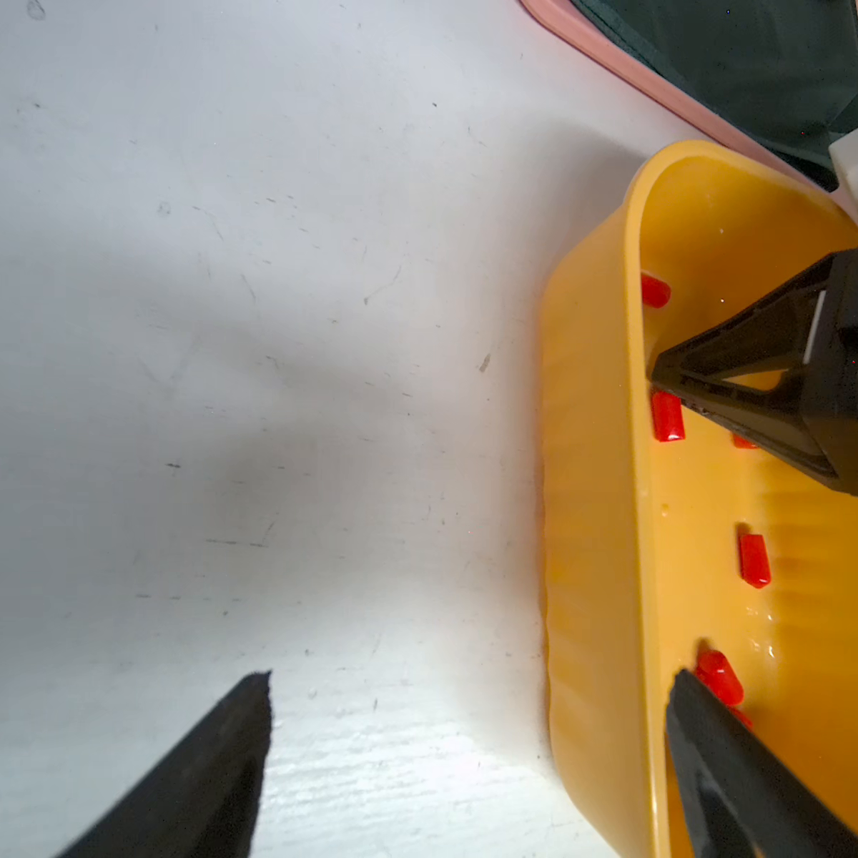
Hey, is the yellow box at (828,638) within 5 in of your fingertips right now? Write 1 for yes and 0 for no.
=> 0
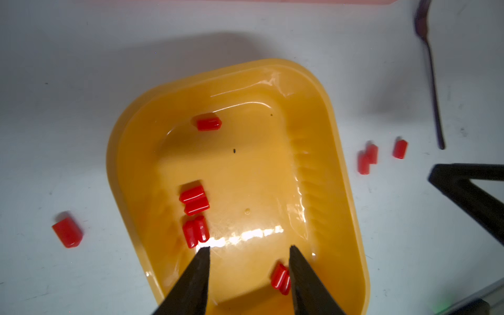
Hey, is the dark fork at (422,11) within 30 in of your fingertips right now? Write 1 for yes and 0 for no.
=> 1
